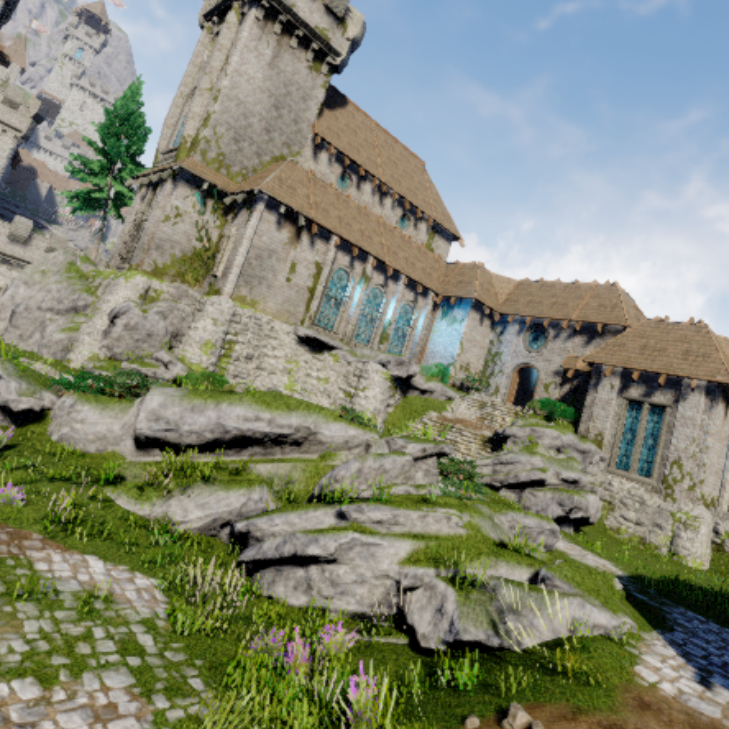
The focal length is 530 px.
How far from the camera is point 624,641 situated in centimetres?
898

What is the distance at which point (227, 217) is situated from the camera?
93.5 feet

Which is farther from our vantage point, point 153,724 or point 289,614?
point 289,614

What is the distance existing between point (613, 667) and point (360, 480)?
7.30m

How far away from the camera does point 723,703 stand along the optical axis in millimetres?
7856

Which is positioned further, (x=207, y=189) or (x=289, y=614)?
(x=207, y=189)

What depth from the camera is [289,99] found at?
97.7ft

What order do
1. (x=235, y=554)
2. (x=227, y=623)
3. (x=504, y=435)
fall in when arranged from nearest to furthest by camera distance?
(x=227, y=623), (x=235, y=554), (x=504, y=435)

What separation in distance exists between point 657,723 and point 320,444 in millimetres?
11214

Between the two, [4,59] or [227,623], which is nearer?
[227,623]

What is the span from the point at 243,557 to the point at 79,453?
7.20 m

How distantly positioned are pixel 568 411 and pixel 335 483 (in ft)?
59.2

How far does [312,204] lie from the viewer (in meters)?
28.7

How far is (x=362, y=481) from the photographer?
564 inches

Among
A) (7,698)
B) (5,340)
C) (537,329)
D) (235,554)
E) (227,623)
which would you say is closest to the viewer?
(7,698)

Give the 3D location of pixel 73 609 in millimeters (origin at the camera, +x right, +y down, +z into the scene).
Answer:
(-4666, 3884, 9270)

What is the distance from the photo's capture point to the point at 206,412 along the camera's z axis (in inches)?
627

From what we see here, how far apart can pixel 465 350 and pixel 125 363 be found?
800 inches

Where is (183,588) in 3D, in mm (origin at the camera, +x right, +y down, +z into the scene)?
(-3560, 4364, 11224)

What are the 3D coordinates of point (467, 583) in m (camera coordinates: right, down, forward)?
(2.00, 4.14, 10.49)

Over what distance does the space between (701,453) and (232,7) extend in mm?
33472

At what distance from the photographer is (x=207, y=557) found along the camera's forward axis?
1318 cm

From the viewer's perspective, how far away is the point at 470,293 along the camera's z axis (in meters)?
34.1
